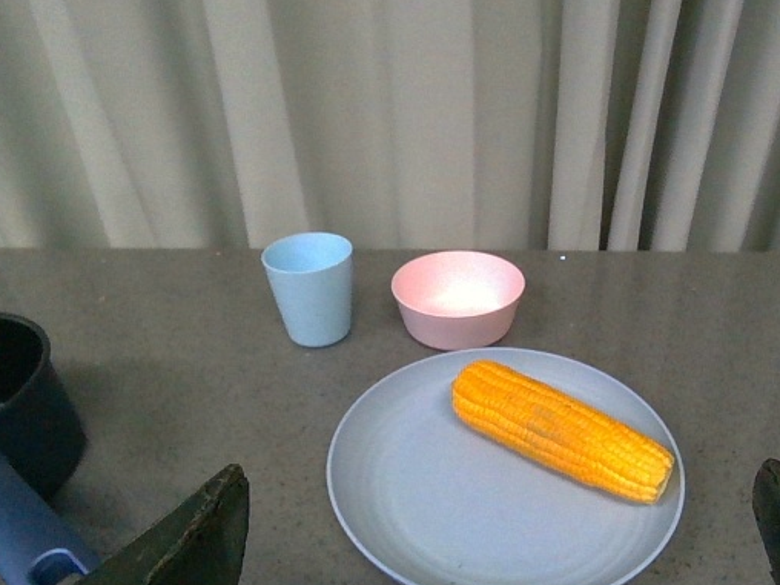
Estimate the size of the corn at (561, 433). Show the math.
True size ≈ 15.4 cm
Edge pixels: (455, 380), (665, 485)
Apparent size = √((665 − 455)² + (485 − 380)²) = 235 px
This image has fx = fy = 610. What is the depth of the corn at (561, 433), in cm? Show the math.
Depth = focal length × true size ÷ apparent size = 610 × 15.4 ÷ 235 = 40.0 cm
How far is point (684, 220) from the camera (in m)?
0.683
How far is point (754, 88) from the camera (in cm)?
60.6
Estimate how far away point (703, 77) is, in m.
0.583
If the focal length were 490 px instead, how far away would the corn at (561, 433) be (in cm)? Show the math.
Depth = focal length × true size ÷ apparent size = 490 × 15.4 ÷ 235 = 32.1 cm
